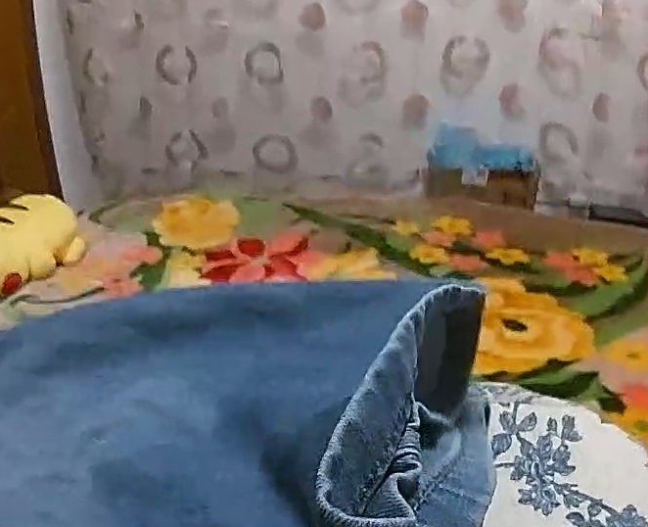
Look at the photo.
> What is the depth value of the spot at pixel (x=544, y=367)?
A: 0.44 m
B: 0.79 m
B
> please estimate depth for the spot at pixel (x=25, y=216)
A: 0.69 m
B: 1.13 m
B
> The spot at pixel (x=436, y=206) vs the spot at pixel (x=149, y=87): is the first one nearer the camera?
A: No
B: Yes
B
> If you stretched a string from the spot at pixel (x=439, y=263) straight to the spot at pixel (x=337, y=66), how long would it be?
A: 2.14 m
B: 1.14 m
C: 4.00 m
B
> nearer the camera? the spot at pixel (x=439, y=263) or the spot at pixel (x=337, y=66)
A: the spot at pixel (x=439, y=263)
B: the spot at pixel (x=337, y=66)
A
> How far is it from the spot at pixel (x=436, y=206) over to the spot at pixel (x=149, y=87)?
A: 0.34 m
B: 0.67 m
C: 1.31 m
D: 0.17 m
C
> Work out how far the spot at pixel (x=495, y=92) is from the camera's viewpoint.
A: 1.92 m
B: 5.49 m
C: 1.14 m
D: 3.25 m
A
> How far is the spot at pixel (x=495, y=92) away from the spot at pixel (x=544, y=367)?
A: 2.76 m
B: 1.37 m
B
